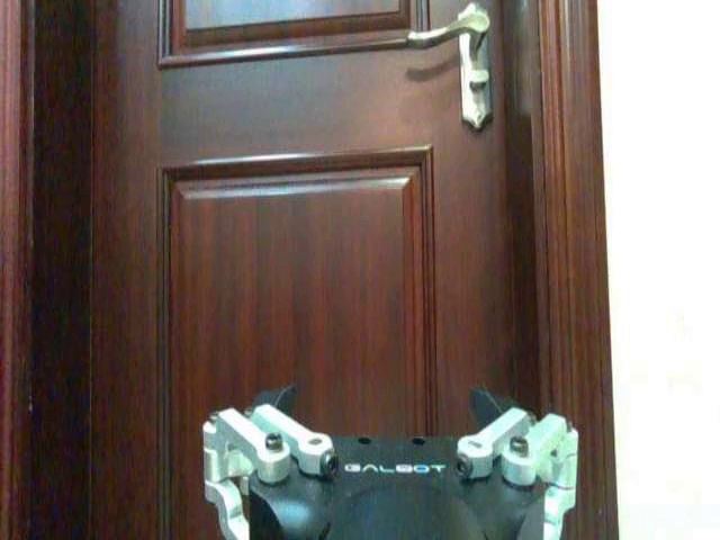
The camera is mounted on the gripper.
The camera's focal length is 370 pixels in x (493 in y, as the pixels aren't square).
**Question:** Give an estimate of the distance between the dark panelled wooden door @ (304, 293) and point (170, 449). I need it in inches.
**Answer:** 11.9 in.

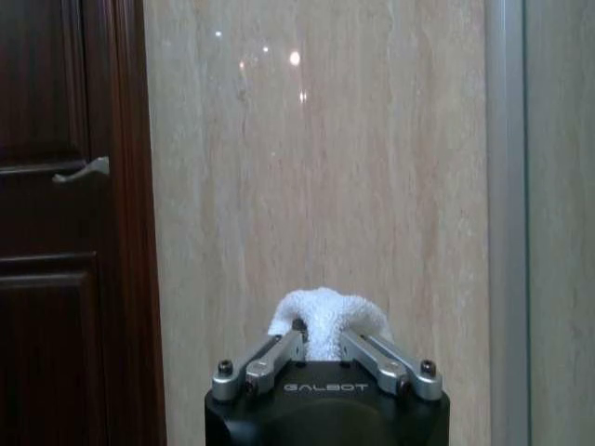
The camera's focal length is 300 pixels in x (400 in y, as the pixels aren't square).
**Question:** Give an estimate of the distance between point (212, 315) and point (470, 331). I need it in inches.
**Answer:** 15.4 in.

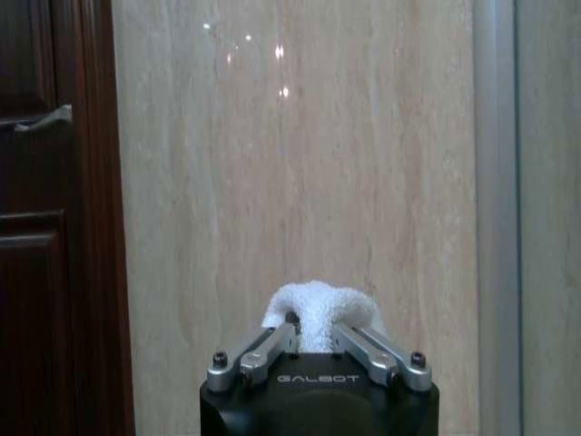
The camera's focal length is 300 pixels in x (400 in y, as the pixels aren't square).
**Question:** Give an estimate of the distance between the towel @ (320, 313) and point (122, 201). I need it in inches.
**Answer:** 15.1 in.

